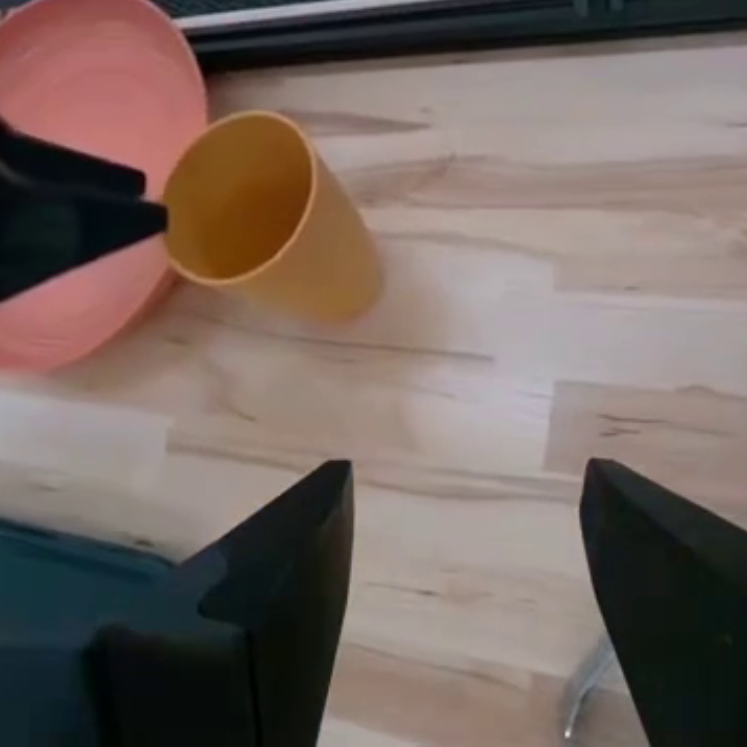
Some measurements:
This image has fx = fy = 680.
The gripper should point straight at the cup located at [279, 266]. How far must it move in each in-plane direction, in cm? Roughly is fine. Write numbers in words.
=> Left by six centimetres; up by zero centimetres.
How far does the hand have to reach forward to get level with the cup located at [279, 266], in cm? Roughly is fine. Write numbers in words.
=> Eighteen centimetres.
